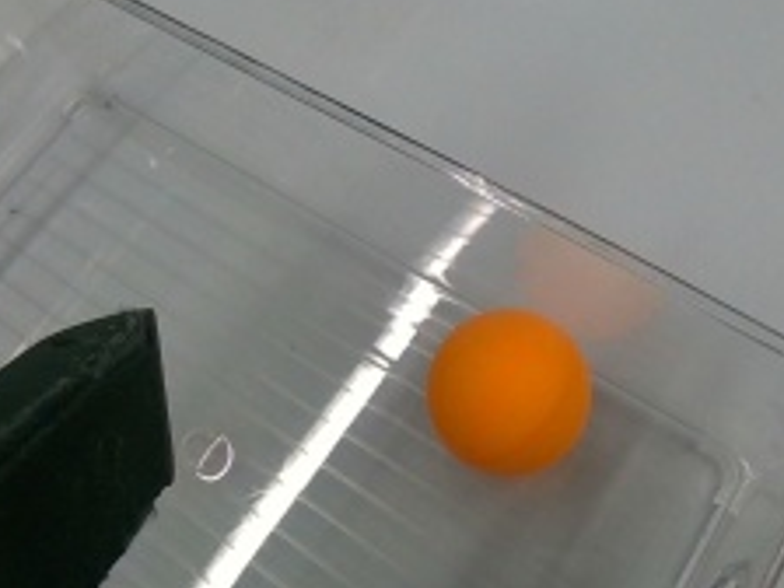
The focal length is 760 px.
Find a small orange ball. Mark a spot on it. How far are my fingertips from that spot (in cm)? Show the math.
Where the fingertips would meet: pixel (541, 330), depth ≈ 11.2 cm
Small orange ball: pixel (512, 376), depth ≈ 16.9 cm
Forward = object depth − fingertip depth = 16.9 − 11.2 = 5.7 cm
Right of the fingertips ≈ -0.1 cm
Down from the fingertips ≈ 1.4 cm
Distance = √(forward² + right² + down²) = √(5.7² + (-0.1)² + 1.4²) = 5.9 cm
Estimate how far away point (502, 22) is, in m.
0.259
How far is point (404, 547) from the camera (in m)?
0.198
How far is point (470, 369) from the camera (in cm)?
17.1
